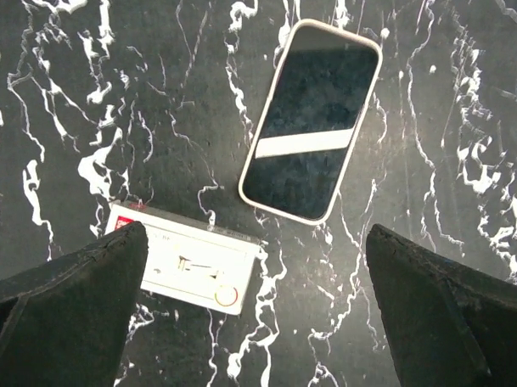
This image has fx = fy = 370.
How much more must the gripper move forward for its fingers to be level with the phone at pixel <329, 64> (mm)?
172
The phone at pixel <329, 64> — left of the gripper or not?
no
